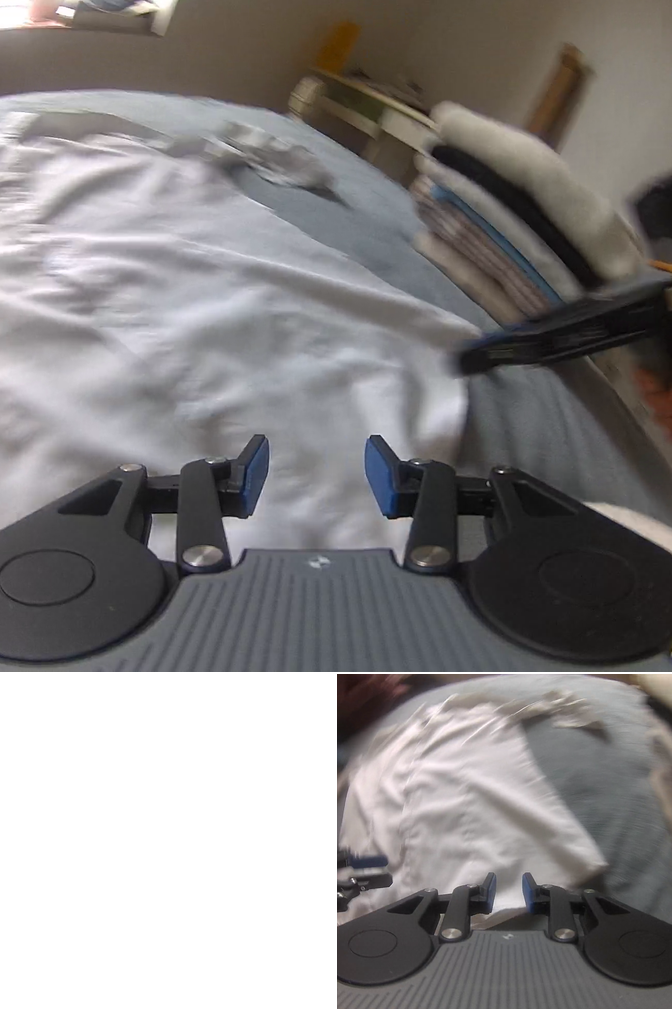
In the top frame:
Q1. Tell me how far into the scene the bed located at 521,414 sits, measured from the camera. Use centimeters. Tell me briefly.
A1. Looks like 33.6 cm.

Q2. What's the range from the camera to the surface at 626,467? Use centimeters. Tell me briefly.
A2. About 37.1 cm from the camera.

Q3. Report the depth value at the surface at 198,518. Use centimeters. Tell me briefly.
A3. Depth: 6.7 cm.

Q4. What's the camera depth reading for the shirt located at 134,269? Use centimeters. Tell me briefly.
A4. The shirt located at 134,269 sits about 24.5 cm away.

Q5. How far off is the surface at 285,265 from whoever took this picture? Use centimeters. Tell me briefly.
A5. Close to 32.0 cm.

